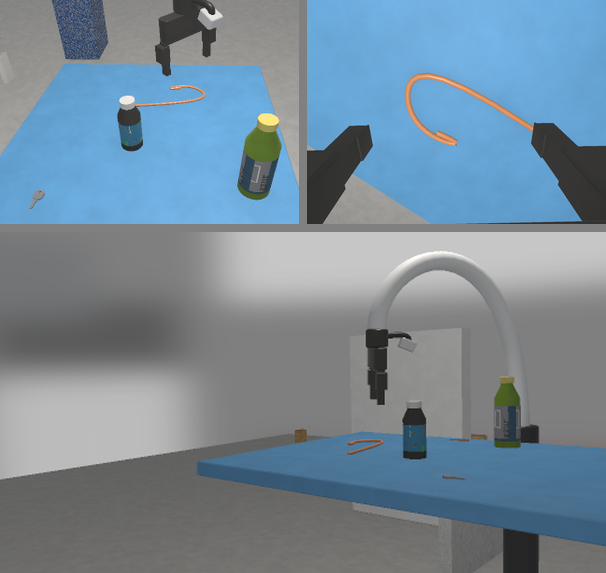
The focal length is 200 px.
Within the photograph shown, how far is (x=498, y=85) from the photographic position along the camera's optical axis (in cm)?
22.9

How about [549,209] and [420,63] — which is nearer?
[420,63]

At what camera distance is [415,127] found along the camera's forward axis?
253 millimetres

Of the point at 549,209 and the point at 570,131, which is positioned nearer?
the point at 570,131

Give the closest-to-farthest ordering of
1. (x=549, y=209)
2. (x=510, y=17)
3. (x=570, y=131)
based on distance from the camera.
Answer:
(x=510, y=17) < (x=570, y=131) < (x=549, y=209)

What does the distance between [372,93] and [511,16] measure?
171 millimetres

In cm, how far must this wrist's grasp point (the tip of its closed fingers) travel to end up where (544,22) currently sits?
15.2

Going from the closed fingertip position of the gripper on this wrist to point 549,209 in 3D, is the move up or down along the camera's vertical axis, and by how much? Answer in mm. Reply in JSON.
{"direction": "down", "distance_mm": 128}

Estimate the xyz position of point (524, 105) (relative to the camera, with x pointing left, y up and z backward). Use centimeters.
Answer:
(-7.9, 0.7, -23.7)

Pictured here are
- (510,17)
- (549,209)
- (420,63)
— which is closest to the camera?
(510,17)

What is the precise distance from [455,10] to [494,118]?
125 mm

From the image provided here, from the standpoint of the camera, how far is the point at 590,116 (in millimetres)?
239

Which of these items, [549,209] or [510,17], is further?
[549,209]

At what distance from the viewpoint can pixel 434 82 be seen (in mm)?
230

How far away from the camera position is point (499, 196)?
0.955ft

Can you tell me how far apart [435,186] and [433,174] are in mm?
22

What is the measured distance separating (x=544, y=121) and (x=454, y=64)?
0.410 ft

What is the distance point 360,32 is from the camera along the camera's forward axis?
212mm

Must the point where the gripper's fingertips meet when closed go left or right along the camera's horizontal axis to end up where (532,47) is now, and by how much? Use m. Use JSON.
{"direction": "right", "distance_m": 0.081}

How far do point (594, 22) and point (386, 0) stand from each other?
20.5cm

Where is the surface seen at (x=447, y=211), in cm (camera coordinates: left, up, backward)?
(1.3, -14.8, -30.6)

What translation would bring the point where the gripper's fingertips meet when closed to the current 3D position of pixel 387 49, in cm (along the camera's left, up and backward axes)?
(7.0, 8.1, -8.1)

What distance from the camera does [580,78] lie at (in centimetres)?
22.2

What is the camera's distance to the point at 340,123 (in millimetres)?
254

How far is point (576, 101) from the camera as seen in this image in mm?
232

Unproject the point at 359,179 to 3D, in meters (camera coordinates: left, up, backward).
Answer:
(0.565, -0.396, -1.193)
